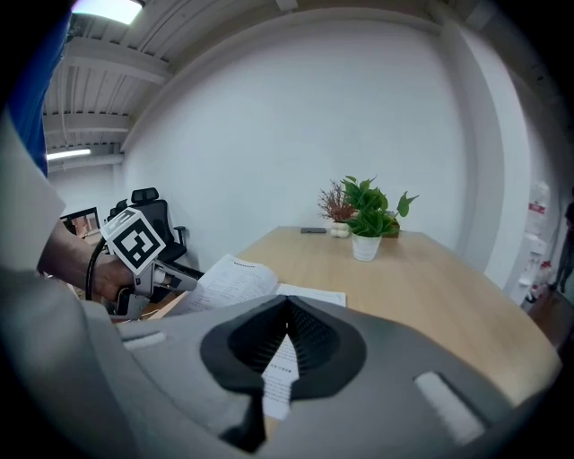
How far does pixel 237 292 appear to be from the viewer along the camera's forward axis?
258 millimetres

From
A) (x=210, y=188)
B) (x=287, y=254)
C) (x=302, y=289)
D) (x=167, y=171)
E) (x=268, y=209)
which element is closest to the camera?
(x=302, y=289)

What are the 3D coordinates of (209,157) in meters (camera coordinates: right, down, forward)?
(-0.716, -0.653, 1.053)

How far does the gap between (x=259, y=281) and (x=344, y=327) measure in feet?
0.873

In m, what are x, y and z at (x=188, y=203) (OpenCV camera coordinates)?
(-1.095, -0.273, 1.290)

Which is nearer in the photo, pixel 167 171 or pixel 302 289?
pixel 302 289

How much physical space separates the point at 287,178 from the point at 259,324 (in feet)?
2.999

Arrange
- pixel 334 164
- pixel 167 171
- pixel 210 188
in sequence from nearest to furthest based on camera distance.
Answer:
1. pixel 334 164
2. pixel 210 188
3. pixel 167 171

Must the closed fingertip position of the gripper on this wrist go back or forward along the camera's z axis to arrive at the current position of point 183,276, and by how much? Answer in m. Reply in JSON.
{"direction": "forward", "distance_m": 0.105}

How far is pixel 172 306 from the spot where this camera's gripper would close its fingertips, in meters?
0.315

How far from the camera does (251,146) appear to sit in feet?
2.986

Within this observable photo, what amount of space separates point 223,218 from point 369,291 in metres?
1.210

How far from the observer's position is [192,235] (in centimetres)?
140.3

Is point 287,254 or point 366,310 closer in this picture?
point 366,310

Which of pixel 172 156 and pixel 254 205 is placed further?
pixel 172 156

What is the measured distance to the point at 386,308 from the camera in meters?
0.234

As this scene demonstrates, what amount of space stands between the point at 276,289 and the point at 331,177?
74.3cm

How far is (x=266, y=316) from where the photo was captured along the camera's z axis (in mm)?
79

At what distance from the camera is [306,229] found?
2.734ft

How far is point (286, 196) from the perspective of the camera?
92.7cm

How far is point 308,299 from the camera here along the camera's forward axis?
96 millimetres

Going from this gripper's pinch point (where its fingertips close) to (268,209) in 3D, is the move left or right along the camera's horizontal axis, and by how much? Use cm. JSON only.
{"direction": "left", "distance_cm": 13.6}

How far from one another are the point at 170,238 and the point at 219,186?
1109 millimetres

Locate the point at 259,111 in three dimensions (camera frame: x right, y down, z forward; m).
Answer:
(-0.210, -0.876, 0.814)

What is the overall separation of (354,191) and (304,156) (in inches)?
21.75

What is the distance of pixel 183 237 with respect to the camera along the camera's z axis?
1.484 m

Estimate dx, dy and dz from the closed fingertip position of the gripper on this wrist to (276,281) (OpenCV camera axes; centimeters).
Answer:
(-2.2, 8.4, 23.0)
